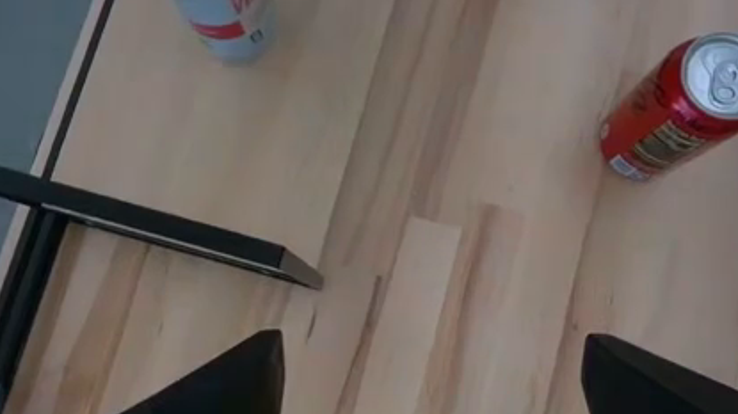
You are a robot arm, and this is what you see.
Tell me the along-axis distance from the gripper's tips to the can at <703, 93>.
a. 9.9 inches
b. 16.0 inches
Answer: a
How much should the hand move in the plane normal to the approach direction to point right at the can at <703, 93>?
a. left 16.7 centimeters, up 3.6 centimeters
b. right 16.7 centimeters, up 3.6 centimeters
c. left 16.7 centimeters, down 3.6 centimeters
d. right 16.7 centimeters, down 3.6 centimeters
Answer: b
